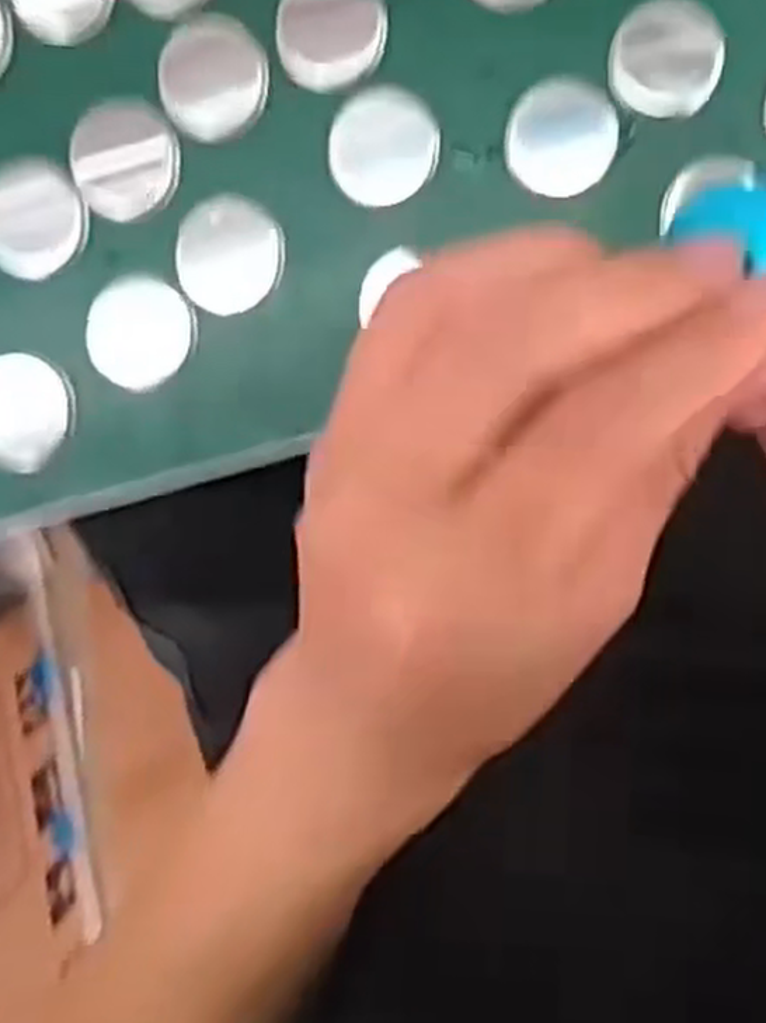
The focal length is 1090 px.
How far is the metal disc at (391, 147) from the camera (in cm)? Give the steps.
Opposite edges: (383, 86), (383, 208)
Actual span ≈ 3.4 cm
Span in pixels = 208 - 86 = 122 px
Depth = focal length * actual span / span in pixels = 1090 * 3.4 / 122 = 30.4 cm
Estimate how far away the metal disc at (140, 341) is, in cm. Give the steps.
Opposite edges: (140, 275), (140, 393)
Actual span ≈ 3.4 cm
Span in pixels = 393 - 275 = 118 px
Depth = focal length * actual span / span in pixels = 1090 * 3.4 / 118 = 31.4 cm
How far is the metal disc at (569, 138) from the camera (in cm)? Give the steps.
Opposite edges: (563, 78), (563, 200)
Actual span ≈ 3.5 cm
Span in pixels = 200 - 78 = 122 px
Depth = focal length * actual span / span in pixels = 1090 * 3.5 / 122 = 31.3 cm
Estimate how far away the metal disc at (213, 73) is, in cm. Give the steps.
Opposite edges: (212, 16), (212, 144)
Actual span ≈ 3.6 cm
Span in pixels = 144 - 16 = 128 px
Depth = focal length * actual span / span in pixels = 1090 * 3.6 / 128 = 30.7 cm
